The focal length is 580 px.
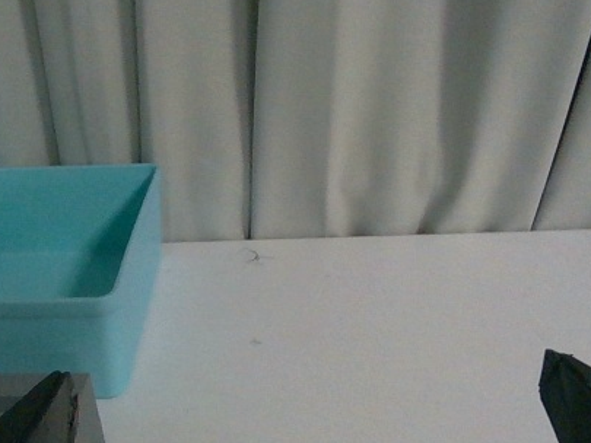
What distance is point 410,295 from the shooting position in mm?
581

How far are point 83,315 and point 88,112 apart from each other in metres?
0.250

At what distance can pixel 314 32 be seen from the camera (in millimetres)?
541

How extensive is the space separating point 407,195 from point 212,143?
0.226m

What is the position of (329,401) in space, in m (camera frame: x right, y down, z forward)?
(0.026, 0.141, 0.453)

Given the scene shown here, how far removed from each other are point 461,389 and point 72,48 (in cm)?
45.2

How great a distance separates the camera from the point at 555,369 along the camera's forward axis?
0.101 meters

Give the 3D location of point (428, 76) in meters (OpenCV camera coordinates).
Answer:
(0.129, -0.143, 0.594)

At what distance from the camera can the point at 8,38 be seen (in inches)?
20.33

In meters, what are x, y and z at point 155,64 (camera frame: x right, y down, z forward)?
(-0.133, -0.149, 0.546)

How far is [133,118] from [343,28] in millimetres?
223

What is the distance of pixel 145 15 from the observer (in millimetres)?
521

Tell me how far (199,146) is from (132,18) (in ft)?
0.458

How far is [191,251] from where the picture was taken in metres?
0.638

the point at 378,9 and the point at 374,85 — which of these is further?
the point at 374,85

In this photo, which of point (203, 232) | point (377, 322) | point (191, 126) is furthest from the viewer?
point (203, 232)

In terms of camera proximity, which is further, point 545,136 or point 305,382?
point 545,136

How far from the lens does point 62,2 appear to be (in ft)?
1.651

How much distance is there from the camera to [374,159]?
637 mm

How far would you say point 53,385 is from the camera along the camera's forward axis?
0.088 metres

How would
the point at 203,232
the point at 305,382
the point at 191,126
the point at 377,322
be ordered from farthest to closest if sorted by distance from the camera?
the point at 203,232 → the point at 191,126 → the point at 377,322 → the point at 305,382

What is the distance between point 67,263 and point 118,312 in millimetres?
238

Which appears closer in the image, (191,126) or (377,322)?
(377,322)
